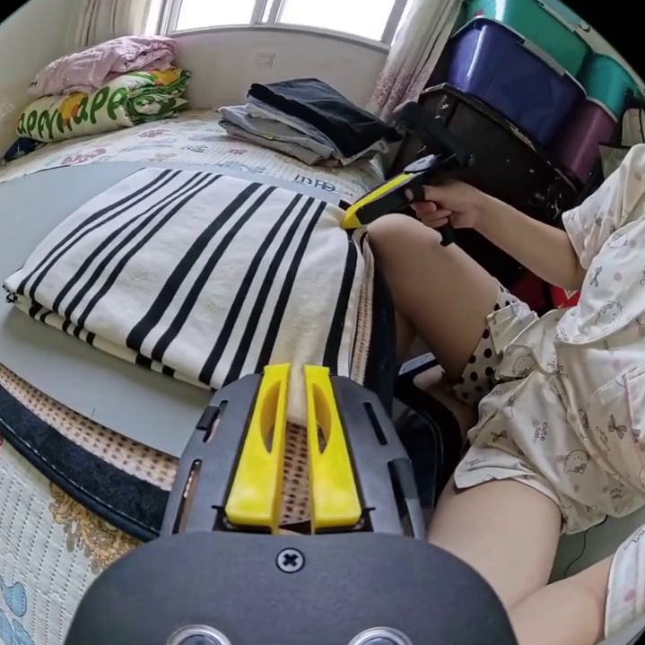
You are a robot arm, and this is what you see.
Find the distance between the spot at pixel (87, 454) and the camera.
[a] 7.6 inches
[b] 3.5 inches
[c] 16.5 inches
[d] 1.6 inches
[b] 3.5 inches
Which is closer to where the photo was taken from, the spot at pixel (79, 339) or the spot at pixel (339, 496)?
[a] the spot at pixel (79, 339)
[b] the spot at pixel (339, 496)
[b] the spot at pixel (339, 496)
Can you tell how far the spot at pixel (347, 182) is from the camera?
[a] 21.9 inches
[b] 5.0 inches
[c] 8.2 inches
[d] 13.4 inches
[a] 21.9 inches
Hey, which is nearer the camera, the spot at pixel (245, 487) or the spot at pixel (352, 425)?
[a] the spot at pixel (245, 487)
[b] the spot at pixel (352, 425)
[a] the spot at pixel (245, 487)
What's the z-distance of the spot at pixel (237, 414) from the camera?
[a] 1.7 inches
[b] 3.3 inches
[b] 3.3 inches
